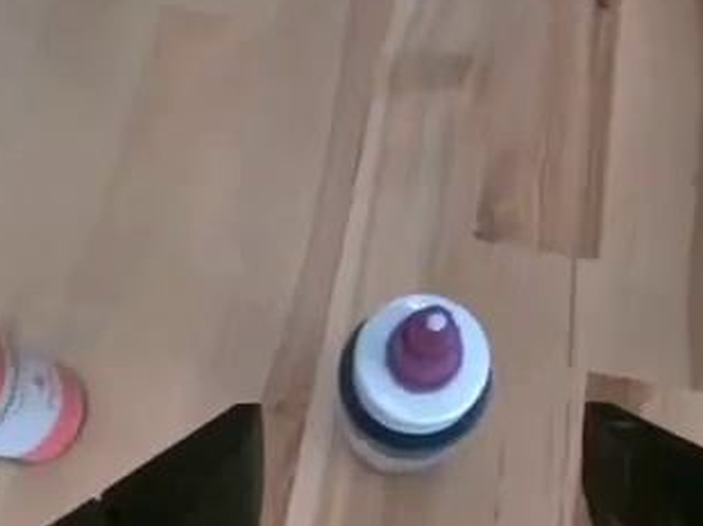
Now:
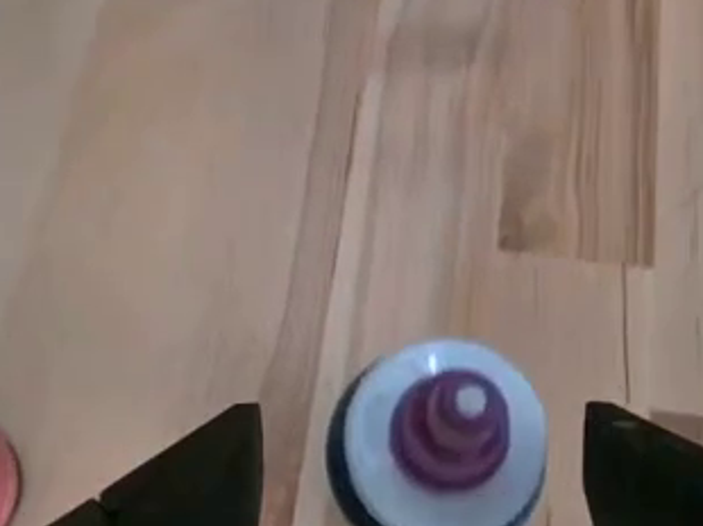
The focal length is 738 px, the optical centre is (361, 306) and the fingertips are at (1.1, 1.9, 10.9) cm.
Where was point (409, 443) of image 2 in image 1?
[392, 355]
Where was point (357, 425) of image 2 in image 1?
[356, 354]
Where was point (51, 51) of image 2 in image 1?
[111, 59]
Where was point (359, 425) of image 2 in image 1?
[358, 354]
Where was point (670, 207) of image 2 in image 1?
[615, 212]
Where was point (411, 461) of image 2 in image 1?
[393, 367]
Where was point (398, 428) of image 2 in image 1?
[385, 346]
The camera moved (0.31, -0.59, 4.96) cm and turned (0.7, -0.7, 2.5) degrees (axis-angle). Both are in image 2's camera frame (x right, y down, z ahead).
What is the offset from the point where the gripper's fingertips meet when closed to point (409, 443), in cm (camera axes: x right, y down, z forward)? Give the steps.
In image 1: (392, 355)
Lens distortion: small
Without the rotation = (392, 355) rotated by (-0.7, 0.7, -2.5) degrees = (403, 362)
Shift in y = 362 − 443 = -81 px
Pixels from centre = 362 − 306 = 56 px
Depth = (focal length × move down − pixels from centre × move ahead) / shift = (738 × (-0.59) − 56 × 4.96) / (-81) = (-435.42 − 277.76) / (-81) = -713.18 / (-81) = 8.8 cm
Right of the camera = (x − centre x) × depth / focal length = (409 − 361) × 8.8 / 738 = 0.6 cm
Down from the camera = (y − centre y) × depth / focal length = (443 − 306) × 8.8 / 738 = 1.6 cm
Offset = (right, down, depth) − fingertips = (0.6, 1.6, 8.8) − (1.1, 1.9, 10.9) = (-0.5, -0.3, -2.1) cm
Between the fingers? yes
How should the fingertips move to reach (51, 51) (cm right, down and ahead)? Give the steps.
In image 1: (111, 59)
Lens distortion: small
Without the rotation = (111, 59) rotated by (-0.7, 0.7, -2.5) degrees = (112, 81)
Shift in x = 112 − 51 = 61 px
Pixels from centre = 112 − 361 = -249 px
Depth = (focal length × move right − pixels from centre × move ahead) / shift = (738 × 0.31 − (-249) × 4.96) / 61 = (228.78 − (-1235.04)) / 61 = 1463.82 / 61 = 24.0 cm
Right of the camera = (x − centre x) × depth / focal length = (51 − 361) × 24.0 / 738 = -10.1 cm
Down from the camera = (y − centre y) × depth / focal length = (51 − 306) × 24.0 / 738 = -8.3 cm
Offset = (right, down, depth) − fingertips = (-10.1, -8.3, 24.0) − (1.1, 1.9, 10.9) = (-11.2, -10.2, 13.1) cm
Between the fingers? no
